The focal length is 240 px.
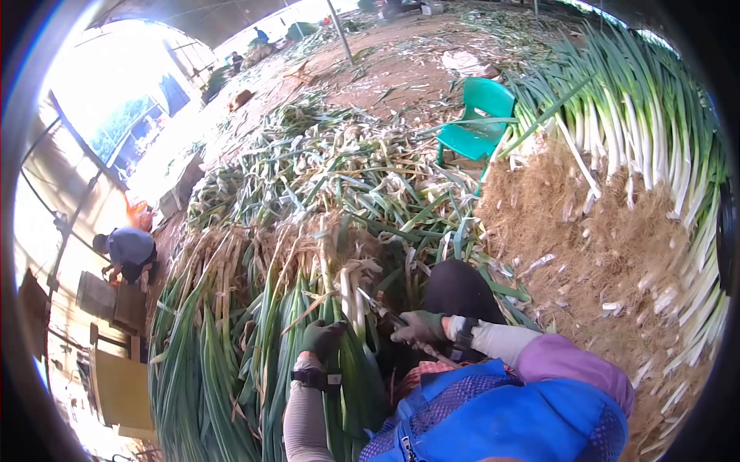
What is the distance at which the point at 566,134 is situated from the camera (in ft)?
1.56

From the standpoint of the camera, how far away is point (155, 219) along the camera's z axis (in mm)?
2006

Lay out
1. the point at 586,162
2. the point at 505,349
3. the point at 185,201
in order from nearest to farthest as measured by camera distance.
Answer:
the point at 505,349, the point at 586,162, the point at 185,201

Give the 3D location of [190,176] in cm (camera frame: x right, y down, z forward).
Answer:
(-205.5, -67.2, 198.0)

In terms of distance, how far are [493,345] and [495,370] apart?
61 millimetres

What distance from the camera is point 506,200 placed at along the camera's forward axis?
80.3 centimetres

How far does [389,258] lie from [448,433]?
0.88 meters

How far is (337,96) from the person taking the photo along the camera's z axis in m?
2.05

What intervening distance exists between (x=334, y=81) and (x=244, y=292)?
2.54 meters

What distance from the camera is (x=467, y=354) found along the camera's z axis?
429 mm

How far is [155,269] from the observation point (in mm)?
1793

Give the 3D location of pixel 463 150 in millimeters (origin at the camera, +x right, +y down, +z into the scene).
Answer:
(406, -394, 977)

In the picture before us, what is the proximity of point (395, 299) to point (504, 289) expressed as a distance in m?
0.46

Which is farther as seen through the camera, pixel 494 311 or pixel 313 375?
pixel 494 311

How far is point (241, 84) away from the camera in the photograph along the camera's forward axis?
3.70m

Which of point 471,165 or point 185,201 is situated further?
point 185,201

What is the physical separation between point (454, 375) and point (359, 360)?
24.1 cm

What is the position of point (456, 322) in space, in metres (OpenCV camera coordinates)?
(0.163, 0.170, 0.431)

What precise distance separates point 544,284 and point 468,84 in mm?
965

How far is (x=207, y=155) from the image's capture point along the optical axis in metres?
2.41

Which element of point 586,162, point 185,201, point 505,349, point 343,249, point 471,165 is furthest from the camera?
point 185,201

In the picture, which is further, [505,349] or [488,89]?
[488,89]

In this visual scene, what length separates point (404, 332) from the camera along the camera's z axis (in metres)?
0.45
